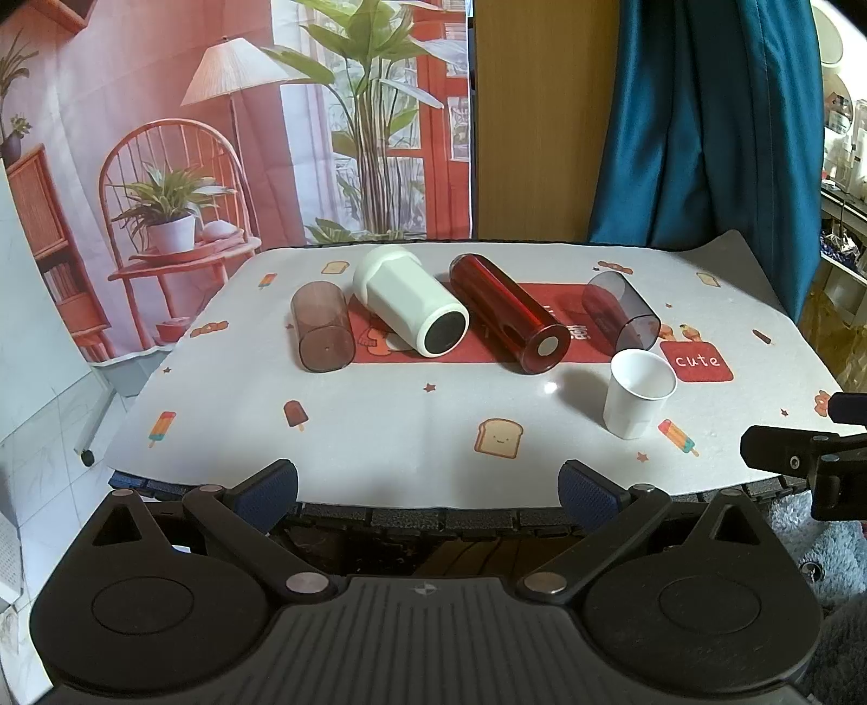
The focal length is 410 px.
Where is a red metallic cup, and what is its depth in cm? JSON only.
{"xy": [531, 334], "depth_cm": 40.3}
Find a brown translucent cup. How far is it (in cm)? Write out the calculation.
Pixel: (326, 344)
Edges: (296, 330), (349, 321)
Size in pixels = √((349 - 296)² + (330 - 321)²) = 54 px
True size ≈ 5.8 cm
Depth = focal length · true size / size in pixels = 410 · 5.8 / 54 = 44.0 cm
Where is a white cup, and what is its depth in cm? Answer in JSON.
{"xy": [642, 383], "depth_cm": 35.6}
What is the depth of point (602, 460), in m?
0.34
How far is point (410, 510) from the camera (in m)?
0.32
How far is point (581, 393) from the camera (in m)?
0.41
